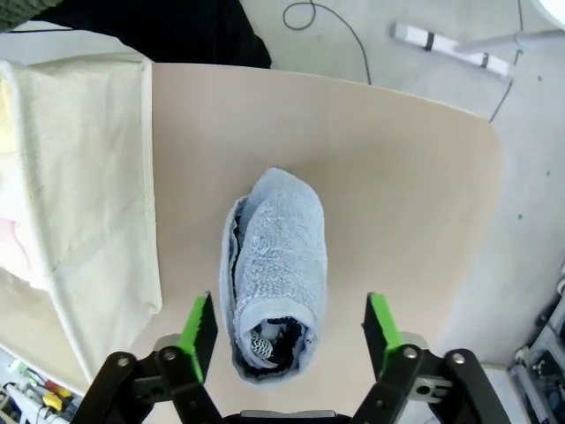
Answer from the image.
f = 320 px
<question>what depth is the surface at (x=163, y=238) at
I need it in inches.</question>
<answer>12.1 inches</answer>
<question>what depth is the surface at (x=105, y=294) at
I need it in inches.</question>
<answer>9.0 inches</answer>
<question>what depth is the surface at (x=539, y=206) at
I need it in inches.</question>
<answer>43.8 inches</answer>
